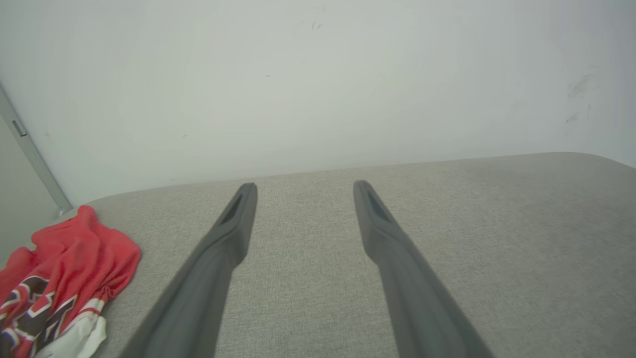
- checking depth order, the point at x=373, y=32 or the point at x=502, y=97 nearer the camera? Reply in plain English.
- The point at x=373, y=32 is the nearer one.
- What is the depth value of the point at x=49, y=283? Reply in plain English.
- 19.1 cm.
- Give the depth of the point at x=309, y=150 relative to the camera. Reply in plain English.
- Looks like 60.3 cm.
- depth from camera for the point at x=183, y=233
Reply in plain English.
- 30.8 cm.
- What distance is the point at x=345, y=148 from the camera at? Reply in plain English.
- The point at x=345, y=148 sits about 61.1 cm away.
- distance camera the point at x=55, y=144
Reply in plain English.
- Close to 53.0 cm.
